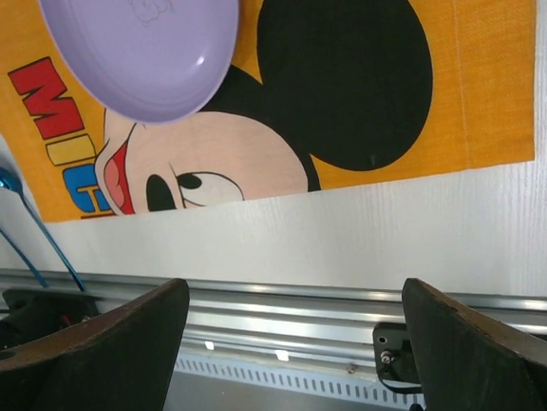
The along-axis distance from the fingertips to the round lilac plastic plate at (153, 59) works out to 261 mm.
Measured left/right from the fingertips, the round lilac plastic plate sits 135 mm to the left.
